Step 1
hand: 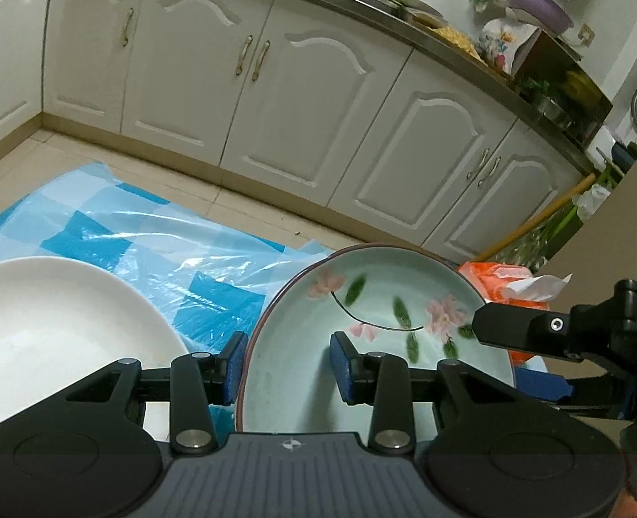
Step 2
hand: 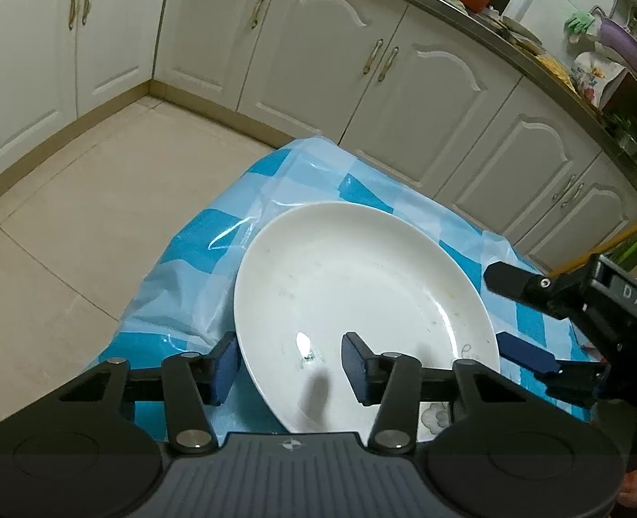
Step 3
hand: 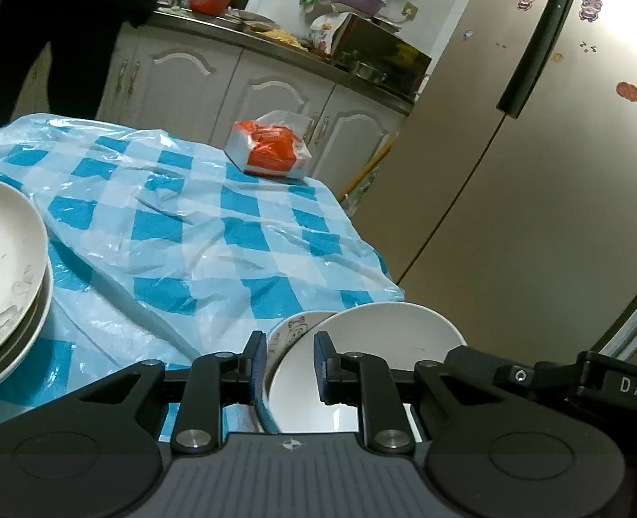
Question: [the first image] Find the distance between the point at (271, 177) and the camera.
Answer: Estimated at 41.4 inches.

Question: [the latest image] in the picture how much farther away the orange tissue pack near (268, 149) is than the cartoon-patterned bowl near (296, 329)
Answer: My estimate is 11.5 inches.

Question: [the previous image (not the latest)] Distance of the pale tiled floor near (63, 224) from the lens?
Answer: Roughly 25.8 inches.

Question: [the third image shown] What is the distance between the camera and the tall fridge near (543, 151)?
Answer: 20.7 inches or so.

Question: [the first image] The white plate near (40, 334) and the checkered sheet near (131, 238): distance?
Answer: Around 3.8 inches, point to point.

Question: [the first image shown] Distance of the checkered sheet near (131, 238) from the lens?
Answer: It's about 8.4 inches away.

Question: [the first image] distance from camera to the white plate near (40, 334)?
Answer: The white plate near (40, 334) sits about 5.6 inches away.

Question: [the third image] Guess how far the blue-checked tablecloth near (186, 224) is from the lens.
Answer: The depth is 12.1 inches.

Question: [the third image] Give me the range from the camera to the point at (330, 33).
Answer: That's 44.0 inches.

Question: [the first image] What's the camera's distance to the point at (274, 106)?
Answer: 35.0 inches from the camera.

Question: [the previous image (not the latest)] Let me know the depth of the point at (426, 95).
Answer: Roughly 33.9 inches.

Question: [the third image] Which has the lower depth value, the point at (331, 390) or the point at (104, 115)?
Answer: Should be the point at (331, 390).

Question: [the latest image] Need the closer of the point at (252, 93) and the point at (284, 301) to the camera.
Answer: the point at (284, 301)

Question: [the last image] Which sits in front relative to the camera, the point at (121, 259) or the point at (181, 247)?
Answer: Pretty sure it's the point at (121, 259).

